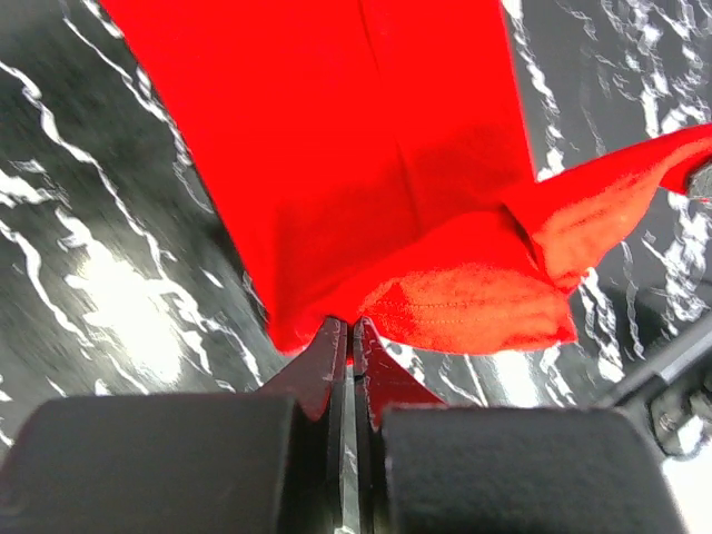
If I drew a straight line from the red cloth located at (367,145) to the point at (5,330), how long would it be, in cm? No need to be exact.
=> 22 cm
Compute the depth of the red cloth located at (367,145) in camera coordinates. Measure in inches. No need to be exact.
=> 11 in
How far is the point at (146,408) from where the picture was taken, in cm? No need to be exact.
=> 3 cm
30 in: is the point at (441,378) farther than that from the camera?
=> no
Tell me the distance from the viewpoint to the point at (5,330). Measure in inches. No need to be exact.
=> 9 in
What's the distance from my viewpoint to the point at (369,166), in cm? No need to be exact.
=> 27 cm
